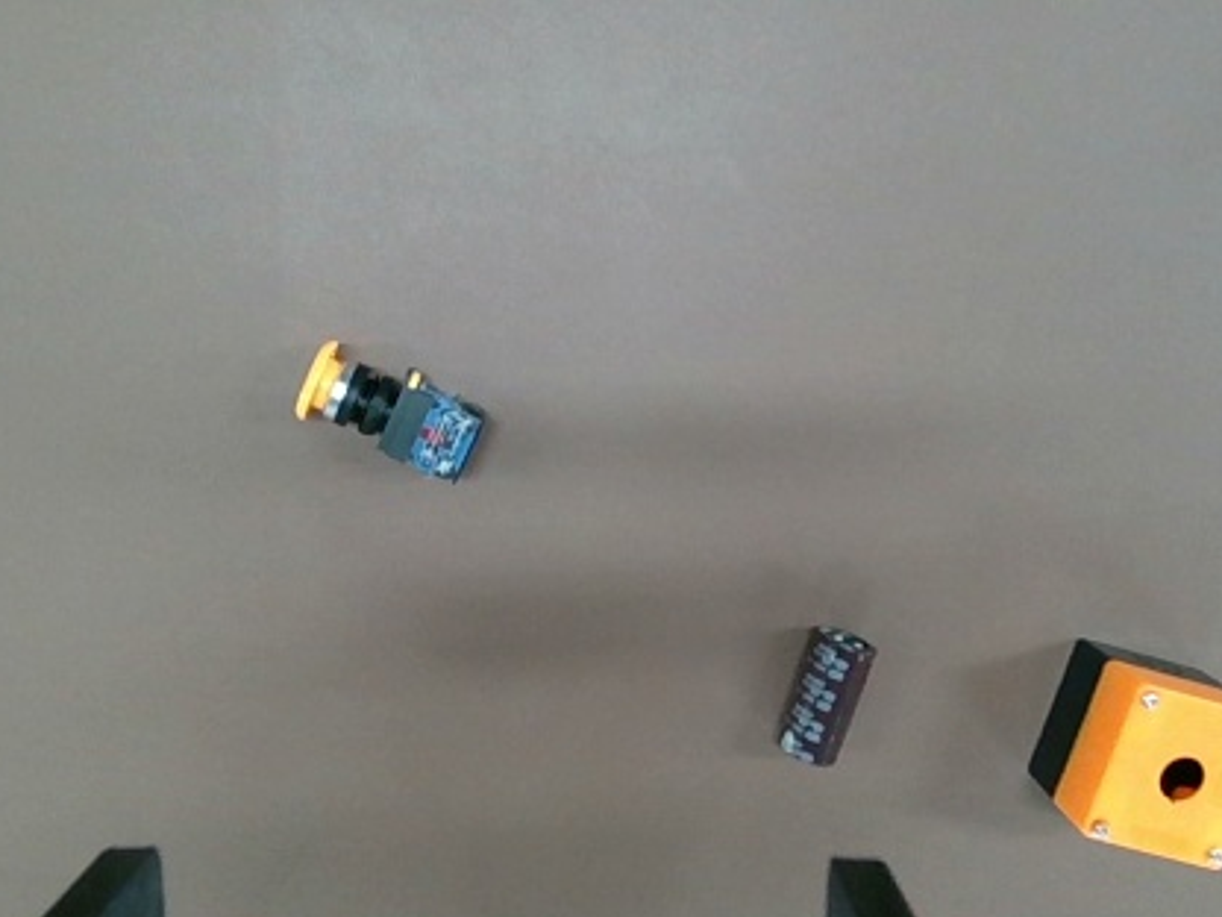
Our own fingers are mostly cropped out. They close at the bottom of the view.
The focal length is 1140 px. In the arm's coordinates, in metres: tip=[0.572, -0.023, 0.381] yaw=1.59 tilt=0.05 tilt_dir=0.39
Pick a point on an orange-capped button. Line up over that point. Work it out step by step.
Orange-capped button: at (386, 418)
Spot straight below the gripper: (534, 468)
Gap right in the image ≈ -0.065 m
Gap up in the image ≈ 0.027 m
Image right, in the arm's axes = (cos(yaw), sin(yaw)) = (cos(1.59), sin(1.59)) = (-0.019, 1.000)
Image up, in the arm's axes = (-sin(yaw), cos(yaw)) = (-1.000, -0.019)
Move = gap right · image right + gap up · image up = -0.065 · (-0.019, 1.000) + 0.027 · (-1.000, -0.019) = (-0.026, -0.066) m
Goal = tip + move = (0.572, -0.023) + (-0.026, -0.066) = (0.546, -0.089) m
Distance to move = √((-0.026)² + (-0.066)²) = 0.071 m
Lined up before moving (within 0.02 m)? 0.071 ≥ 0.02, so no
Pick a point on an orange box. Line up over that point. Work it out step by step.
Orange box: at (1155, 753)
Spot straight below the gripper: (534, 468)
Gap right in the image ≈ 0.279 m
Gap up in the image ≈ -0.127 m
Image right, in the arm's axes = (cos(yaw), sin(yaw)) = (cos(1.59), sin(1.59)) = (-0.019, 1.000)
Image up, in the arm's axes = (-sin(yaw), cos(yaw)) = (-1.000, -0.019)
Move = gap right · image right + gap up · image up = 0.279 · (-0.019, 1.000) + (-0.127) · (-1.000, -0.019) = (0.122, 0.281) m
Goal = tip + move = (0.572, -0.023) + (0.122, 0.281) = (0.694, 0.258) m
Distance to move = √(0.122² + 0.281²) = 0.306 m
Lined up before moving (within 0.02 m)? 0.306 ≥ 0.02, so no
